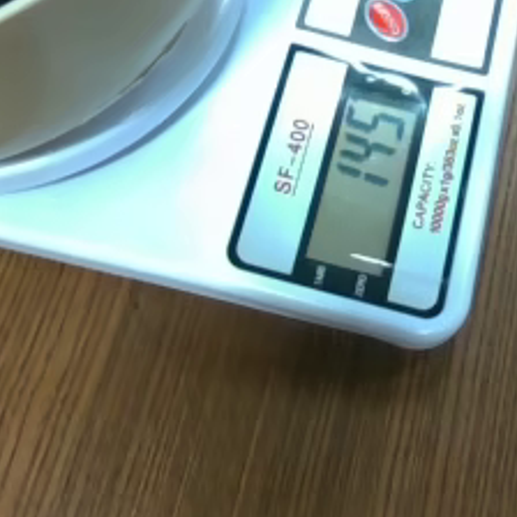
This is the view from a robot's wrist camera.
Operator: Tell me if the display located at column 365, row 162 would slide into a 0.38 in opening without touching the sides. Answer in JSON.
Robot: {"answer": false}
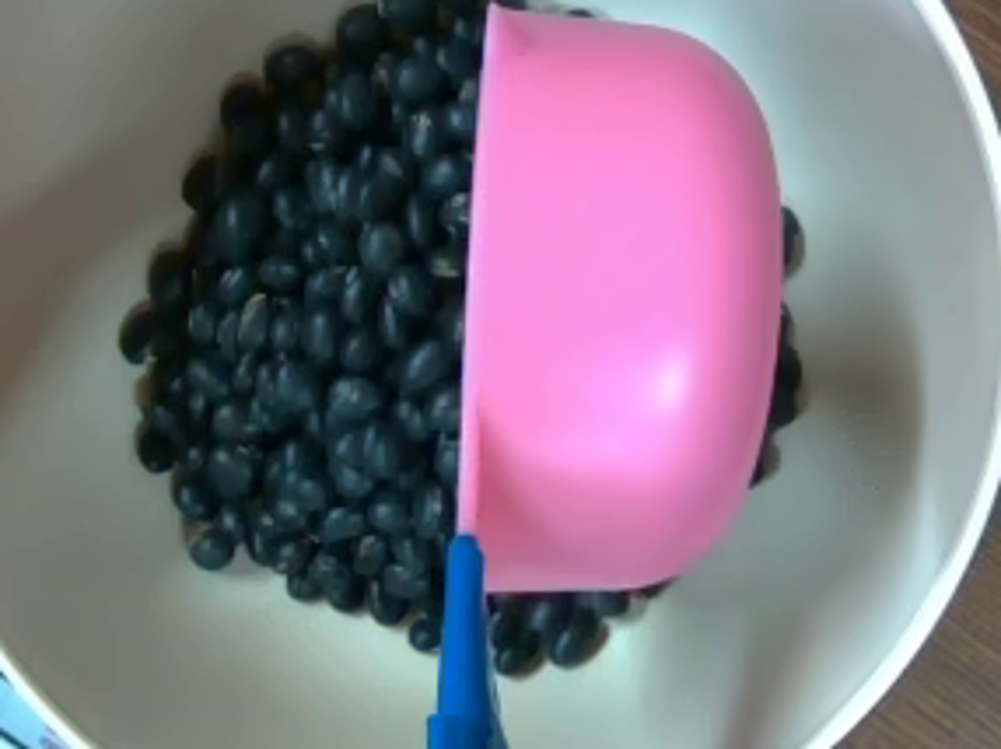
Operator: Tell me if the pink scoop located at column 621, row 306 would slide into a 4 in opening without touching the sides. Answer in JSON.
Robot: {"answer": true}
